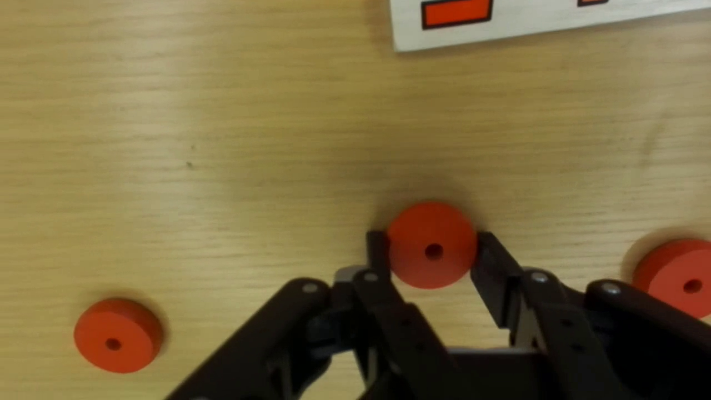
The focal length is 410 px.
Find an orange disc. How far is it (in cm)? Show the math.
Position in the image: (430, 231)
Edges: (429, 202), (436, 288)
Size in the image = √((436 - 429)² + (288 - 202)²) = 86 px
Actual size ≈ 3.5 cm
Distance = focal length · actual size / size in the image = 410 · 3.5 / 86 = 16.7 cm
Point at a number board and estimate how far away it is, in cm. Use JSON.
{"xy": [433, 23], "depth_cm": 12.9}
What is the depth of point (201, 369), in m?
0.09
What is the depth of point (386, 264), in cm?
13.7
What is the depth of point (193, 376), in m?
0.09
